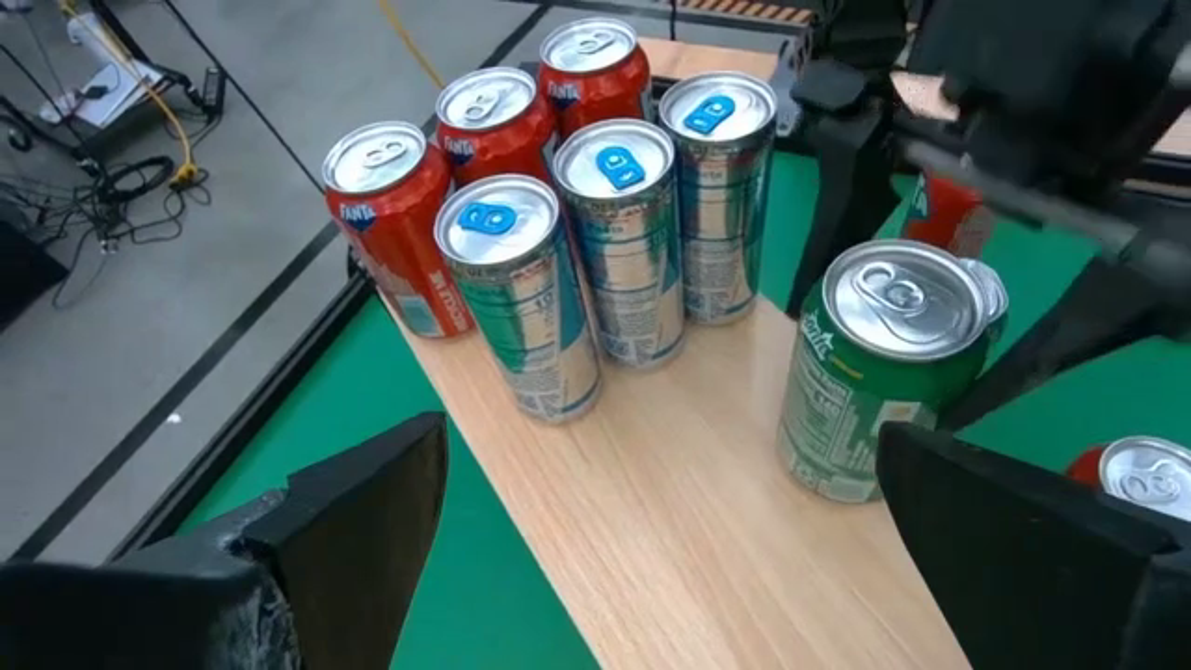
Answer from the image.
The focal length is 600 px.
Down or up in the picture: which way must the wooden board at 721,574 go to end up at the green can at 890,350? up
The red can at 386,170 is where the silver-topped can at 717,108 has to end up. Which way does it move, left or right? left
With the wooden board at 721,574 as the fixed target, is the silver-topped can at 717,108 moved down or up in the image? down
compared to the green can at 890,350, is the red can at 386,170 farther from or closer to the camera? farther
